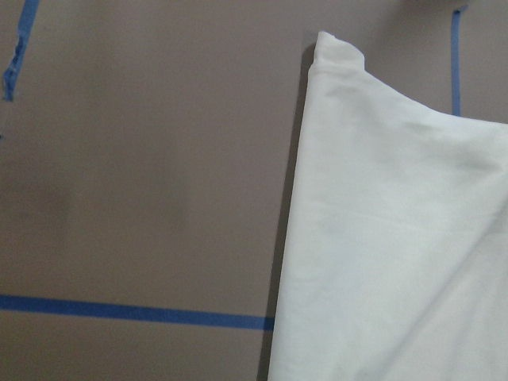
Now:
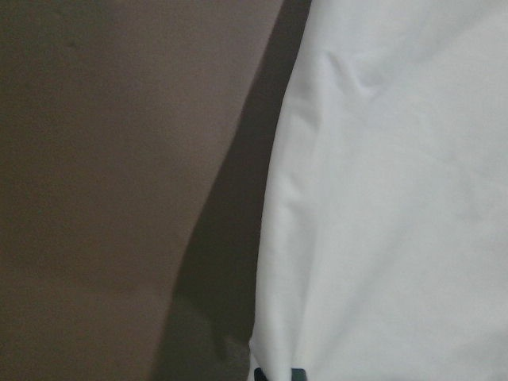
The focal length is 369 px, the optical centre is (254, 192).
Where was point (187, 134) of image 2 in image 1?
out of view
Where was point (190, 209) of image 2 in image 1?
out of view
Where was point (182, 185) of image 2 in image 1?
out of view
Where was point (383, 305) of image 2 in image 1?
out of view
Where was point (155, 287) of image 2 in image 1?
out of view
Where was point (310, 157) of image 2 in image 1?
out of view
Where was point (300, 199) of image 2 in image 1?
out of view
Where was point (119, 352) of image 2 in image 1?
out of view
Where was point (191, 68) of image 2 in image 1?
out of view
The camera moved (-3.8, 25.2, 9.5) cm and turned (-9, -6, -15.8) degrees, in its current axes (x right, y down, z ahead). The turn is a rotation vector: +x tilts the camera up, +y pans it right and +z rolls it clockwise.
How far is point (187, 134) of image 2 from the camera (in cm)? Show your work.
Same point in image 1: out of view, so can't triangulate
Depth ≈ 18.9 cm
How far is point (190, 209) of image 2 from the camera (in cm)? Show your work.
Same point in image 1: out of view, so can't triangulate
Depth ≈ 19.0 cm
